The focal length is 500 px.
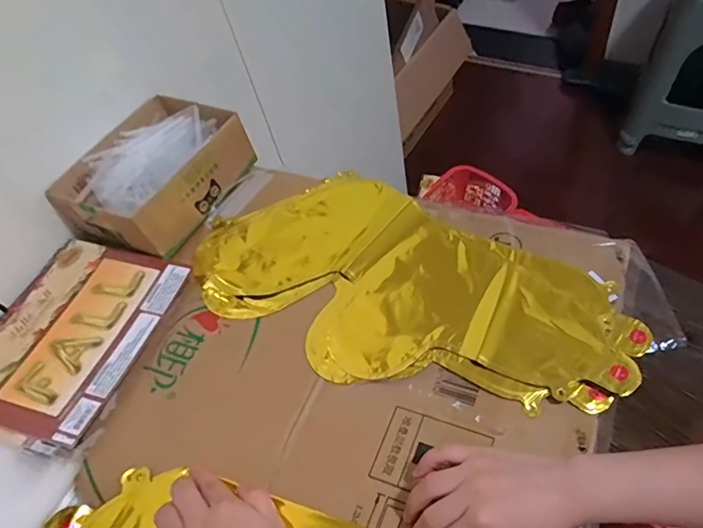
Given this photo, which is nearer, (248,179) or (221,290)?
(221,290)

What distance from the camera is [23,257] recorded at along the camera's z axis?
0.65 meters

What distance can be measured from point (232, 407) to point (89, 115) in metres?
0.44

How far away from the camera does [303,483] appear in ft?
1.35

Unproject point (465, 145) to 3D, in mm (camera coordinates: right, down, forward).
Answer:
(499, -504, 2156)

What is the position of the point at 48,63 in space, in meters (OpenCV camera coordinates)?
(-0.347, -0.231, 0.663)

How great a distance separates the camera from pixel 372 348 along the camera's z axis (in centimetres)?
47.4

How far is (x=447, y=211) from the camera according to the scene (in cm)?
56.4

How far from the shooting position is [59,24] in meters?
0.66

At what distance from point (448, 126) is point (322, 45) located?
98.7 centimetres

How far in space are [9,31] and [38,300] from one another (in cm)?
30.4

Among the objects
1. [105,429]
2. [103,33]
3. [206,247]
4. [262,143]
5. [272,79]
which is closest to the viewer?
[105,429]

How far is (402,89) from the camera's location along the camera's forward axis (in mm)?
2124

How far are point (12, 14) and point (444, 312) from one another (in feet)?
1.90

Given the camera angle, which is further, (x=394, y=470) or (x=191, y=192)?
(x=191, y=192)

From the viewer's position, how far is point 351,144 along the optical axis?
4.840 feet

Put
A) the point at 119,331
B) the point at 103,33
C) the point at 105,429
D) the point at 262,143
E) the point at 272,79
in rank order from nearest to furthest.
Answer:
the point at 105,429, the point at 119,331, the point at 103,33, the point at 262,143, the point at 272,79

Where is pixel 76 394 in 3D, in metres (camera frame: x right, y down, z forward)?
(-0.248, 0.122, 0.494)

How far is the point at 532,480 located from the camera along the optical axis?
1.125 ft

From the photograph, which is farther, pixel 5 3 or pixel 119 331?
pixel 5 3

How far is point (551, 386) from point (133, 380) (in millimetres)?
391

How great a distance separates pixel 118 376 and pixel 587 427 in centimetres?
43.1

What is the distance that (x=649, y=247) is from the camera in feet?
6.12
